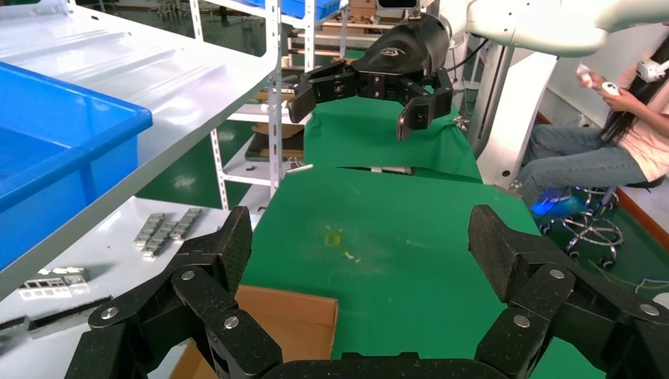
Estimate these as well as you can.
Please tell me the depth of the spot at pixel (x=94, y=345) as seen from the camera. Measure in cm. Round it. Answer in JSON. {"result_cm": 8}
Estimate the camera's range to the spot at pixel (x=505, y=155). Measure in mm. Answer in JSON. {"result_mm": 1912}
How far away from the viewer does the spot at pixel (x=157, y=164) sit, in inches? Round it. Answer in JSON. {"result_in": 15}
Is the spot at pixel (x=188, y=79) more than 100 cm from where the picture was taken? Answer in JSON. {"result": false}
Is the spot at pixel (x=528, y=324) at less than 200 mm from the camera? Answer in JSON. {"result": true}
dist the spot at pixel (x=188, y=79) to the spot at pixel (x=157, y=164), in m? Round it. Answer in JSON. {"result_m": 0.26}
